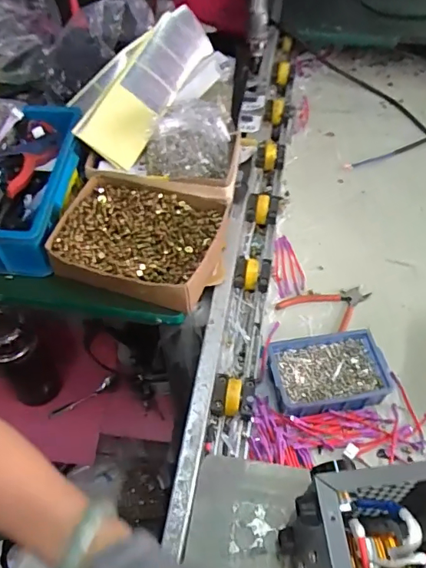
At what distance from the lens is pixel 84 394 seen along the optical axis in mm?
975

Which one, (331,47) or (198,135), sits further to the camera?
(331,47)

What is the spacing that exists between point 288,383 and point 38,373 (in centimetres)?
56.8

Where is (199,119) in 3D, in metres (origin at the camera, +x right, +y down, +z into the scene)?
(-0.021, -0.242, 0.756)

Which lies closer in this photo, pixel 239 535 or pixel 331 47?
pixel 239 535

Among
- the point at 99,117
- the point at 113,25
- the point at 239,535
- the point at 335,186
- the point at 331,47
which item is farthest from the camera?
the point at 331,47

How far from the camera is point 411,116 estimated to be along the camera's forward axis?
108.6 cm

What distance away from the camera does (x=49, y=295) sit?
0.648 metres

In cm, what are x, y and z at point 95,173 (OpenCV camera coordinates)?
(-17.4, -16.0, 73.8)

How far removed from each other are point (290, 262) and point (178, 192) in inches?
9.20

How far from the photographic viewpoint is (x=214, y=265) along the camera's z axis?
0.669 metres

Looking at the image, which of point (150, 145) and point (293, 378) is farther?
point (150, 145)

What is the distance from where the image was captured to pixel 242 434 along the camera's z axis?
0.577m

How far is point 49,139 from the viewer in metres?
0.768

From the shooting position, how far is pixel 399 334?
75.4 centimetres

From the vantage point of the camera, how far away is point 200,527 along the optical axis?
46.6cm

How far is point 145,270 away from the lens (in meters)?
0.635

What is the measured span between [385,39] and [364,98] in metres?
0.133

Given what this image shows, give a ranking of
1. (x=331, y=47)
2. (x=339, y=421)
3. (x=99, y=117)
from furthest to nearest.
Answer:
(x=331, y=47), (x=99, y=117), (x=339, y=421)

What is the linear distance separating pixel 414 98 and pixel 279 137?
0.354m

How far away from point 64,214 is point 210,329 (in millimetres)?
252

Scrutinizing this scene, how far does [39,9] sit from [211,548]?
2.815 feet

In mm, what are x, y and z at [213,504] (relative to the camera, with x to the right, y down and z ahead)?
(1, 230, 482)
